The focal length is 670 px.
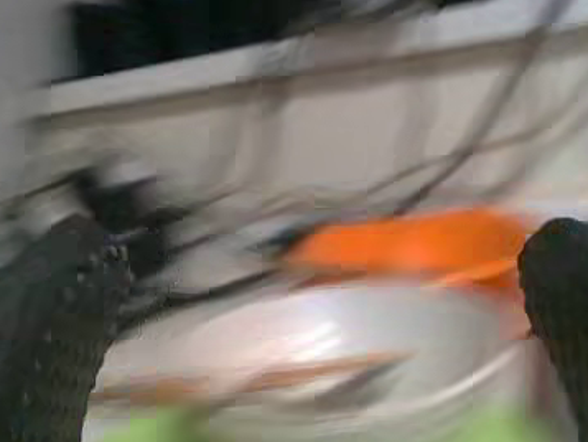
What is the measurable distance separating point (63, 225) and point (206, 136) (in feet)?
2.444

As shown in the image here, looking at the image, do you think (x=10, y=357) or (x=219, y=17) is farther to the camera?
(x=219, y=17)

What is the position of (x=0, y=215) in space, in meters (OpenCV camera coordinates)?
(-0.358, -0.007, 0.791)

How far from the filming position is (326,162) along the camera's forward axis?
2.549ft

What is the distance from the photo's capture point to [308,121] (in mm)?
778

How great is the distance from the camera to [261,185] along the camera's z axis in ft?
2.674

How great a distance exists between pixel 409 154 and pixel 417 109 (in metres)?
0.049

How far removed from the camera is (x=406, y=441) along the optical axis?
27.1cm

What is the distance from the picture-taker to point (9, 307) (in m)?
0.073

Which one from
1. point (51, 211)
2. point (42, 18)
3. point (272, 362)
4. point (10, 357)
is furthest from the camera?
point (42, 18)

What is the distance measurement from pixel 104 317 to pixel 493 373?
0.718 feet

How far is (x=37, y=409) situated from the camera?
71mm

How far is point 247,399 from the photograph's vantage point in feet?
0.973

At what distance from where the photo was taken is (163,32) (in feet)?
2.871

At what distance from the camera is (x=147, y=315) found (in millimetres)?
614

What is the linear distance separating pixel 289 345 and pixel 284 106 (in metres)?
0.467

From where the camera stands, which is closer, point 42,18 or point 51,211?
point 51,211

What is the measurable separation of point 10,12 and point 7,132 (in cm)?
16.9

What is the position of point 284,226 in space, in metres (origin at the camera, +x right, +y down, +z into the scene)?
(-0.013, 0.007, 0.799)

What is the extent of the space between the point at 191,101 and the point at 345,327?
20.52 inches

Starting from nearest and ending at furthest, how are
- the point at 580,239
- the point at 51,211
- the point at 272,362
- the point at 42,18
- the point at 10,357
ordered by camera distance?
the point at 10,357 < the point at 580,239 < the point at 272,362 < the point at 51,211 < the point at 42,18

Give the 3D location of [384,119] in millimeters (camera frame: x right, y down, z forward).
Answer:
(99, -112, 739)

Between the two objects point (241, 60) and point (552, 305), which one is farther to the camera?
point (241, 60)
